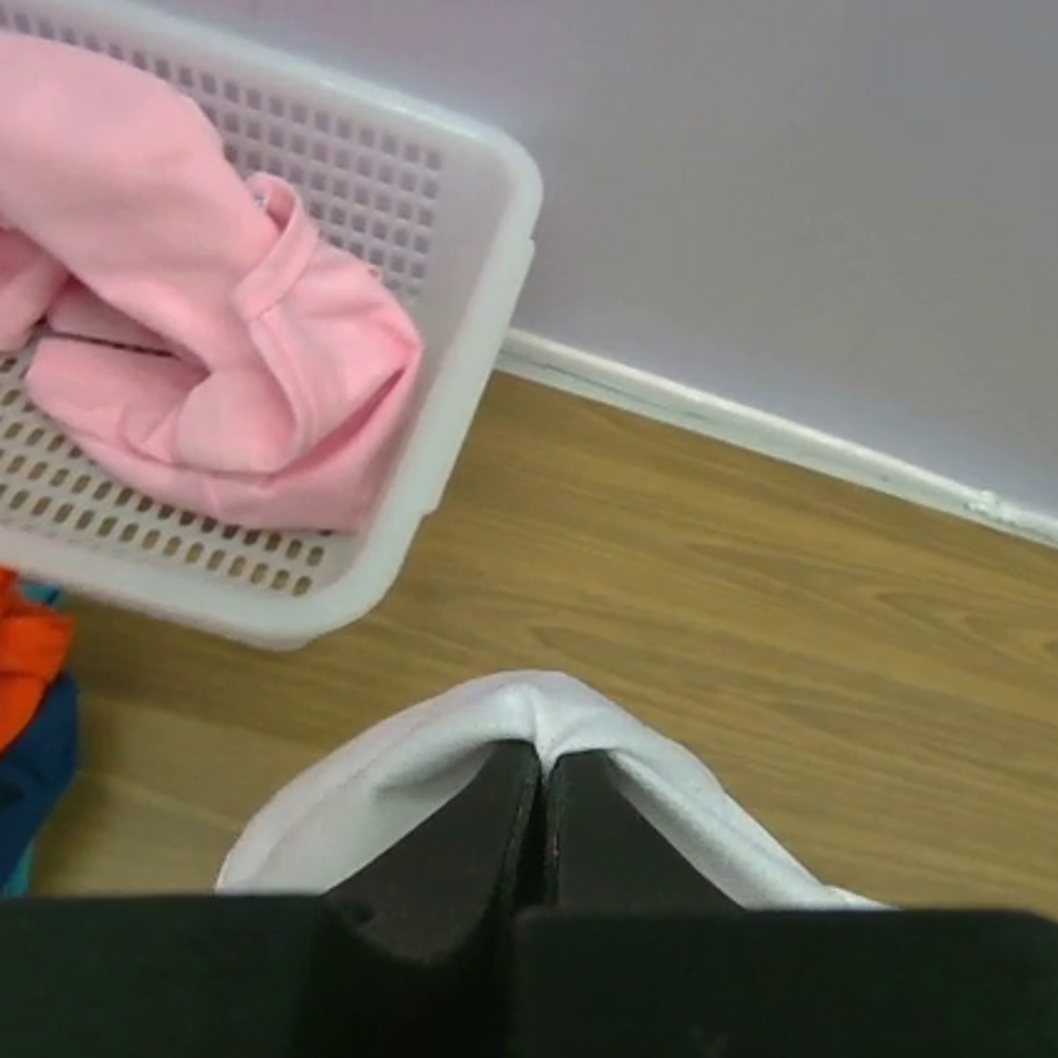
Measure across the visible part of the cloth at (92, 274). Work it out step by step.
Actual span ≈ 15.0 cm
Edge pixels: (72, 438), (118, 64)
Apparent span = √((118 − 72)² + (438 − 64)²) = 377 px
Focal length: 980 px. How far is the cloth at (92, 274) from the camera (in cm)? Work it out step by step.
Distance = focal length × actual span ÷ apparent span = 980 × 15.0 ÷ 377 = 39.0 cm
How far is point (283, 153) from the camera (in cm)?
44.2
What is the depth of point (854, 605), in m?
0.479
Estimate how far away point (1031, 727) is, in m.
0.467
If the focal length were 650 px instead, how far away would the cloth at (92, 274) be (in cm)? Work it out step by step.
Distance = focal length × actual span ÷ apparent span = 650 × 15.0 ÷ 377 = 25.9 cm
